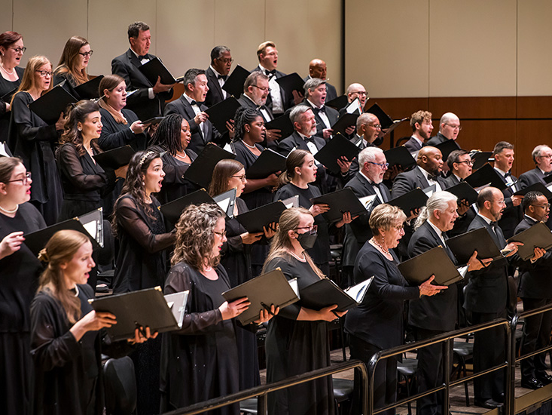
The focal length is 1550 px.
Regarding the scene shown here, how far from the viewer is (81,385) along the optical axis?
211 inches

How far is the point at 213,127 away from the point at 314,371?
5024mm

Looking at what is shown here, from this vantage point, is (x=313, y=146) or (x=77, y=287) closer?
(x=77, y=287)

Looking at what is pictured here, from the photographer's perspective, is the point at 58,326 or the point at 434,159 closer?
the point at 58,326

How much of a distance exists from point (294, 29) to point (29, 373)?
14.7 meters

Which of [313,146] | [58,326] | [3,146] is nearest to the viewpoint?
[58,326]

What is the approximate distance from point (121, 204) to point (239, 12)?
11365mm

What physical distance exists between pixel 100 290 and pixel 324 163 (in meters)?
2.29

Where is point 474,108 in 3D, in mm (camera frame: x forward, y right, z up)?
(20469, 2618, 1304)

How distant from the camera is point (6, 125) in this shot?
954 centimetres

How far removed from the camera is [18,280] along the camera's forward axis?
573cm

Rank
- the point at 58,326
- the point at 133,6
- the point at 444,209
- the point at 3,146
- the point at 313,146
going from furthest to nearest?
1. the point at 133,6
2. the point at 313,146
3. the point at 444,209
4. the point at 3,146
5. the point at 58,326

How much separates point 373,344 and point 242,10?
10872 millimetres

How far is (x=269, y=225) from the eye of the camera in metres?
7.95

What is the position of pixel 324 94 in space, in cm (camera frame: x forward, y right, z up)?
(1320, 42, 96)

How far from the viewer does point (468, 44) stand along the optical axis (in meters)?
20.3

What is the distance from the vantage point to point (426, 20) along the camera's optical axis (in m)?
20.8

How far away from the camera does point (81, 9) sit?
1472cm

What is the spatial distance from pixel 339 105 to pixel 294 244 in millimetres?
6653

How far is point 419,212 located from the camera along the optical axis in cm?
1028

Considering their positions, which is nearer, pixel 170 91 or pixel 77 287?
pixel 77 287

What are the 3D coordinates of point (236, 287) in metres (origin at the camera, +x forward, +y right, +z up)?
(6.21, -0.16, -0.32)

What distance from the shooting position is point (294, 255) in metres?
7.37
